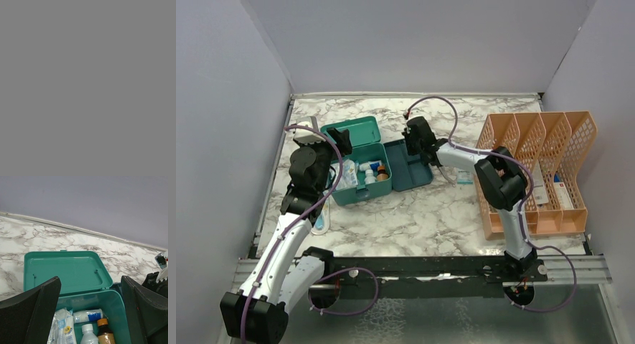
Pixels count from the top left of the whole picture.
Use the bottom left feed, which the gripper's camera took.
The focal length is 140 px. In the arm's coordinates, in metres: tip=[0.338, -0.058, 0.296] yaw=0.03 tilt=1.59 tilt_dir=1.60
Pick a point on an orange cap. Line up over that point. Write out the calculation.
Orange cap: pixel (102, 322)
Going straight down, the gripper lands at: (63, 329)
Offset right in the picture ≈ 0.106 m
Offset up in the picture ≈ 0.035 m
Picture right, in the arm's axes = (cos(yaw), sin(yaw)) = (cos(0.03), sin(0.03)) = (1.000, 0.030)
Picture up, in the arm's axes = (-sin(yaw), cos(yaw)) = (-0.030, 1.000)
Move = offset right × picture right + offset up × picture up = 0.106 × (1.000, 0.030) + 0.035 × (-0.030, 1.000) = (0.105, 0.038) m
Goal = tip + move = (0.338, -0.058) + (0.105, 0.038) = (0.443, -0.020) m
Length of the move = √(0.105² + 0.038²) = 0.112 m
Lined up before the move (within 0.02 m)? 0.112 ≥ 0.02, so no
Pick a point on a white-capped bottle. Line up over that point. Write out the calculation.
White-capped bottle: pixel (88, 335)
Going straight down, the gripper lands at: (63, 329)
Offset right in the picture ≈ 0.066 m
Offset up in the picture ≈ -0.001 m
Picture right, in the arm's axes = (cos(yaw), sin(yaw)) = (cos(0.03), sin(0.03)) = (1.000, 0.030)
Picture up, in the arm's axes = (-sin(yaw), cos(yaw)) = (-0.030, 1.000)
Move = offset right × picture right + offset up × picture up = 0.066 × (1.000, 0.030) + (-0.001) × (-0.030, 1.000) = (0.066, 0.001) m
Goal = tip + move = (0.338, -0.058) + (0.066, 0.001) = (0.404, -0.057) m
Length of the move = √(0.066² + 0.001²) = 0.066 m
Lined up before the move (within 0.02 m)? 0.066 ≥ 0.02, so no
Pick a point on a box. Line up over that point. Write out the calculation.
Box: pixel (118, 303)
Going straight down, the gripper lands at: (63, 329)
Offset right in the picture ≈ 0.123 m
Offset up in the picture ≈ 0.058 m
Picture right, in the arm's axes = (cos(yaw), sin(yaw)) = (cos(0.03), sin(0.03)) = (1.000, 0.030)
Picture up, in the arm's axes = (-sin(yaw), cos(yaw)) = (-0.030, 1.000)
Move = offset right × picture right + offset up × picture up = 0.123 × (1.000, 0.030) + 0.058 × (-0.030, 1.000) = (0.121, 0.062) m
Goal = tip + move = (0.338, -0.058) + (0.121, 0.062) = (0.459, 0.004) m
Length of the move = √(0.121² + 0.062²) = 0.136 m
Lined up before the move (within 0.02 m)? 0.136 ≥ 0.02, so no
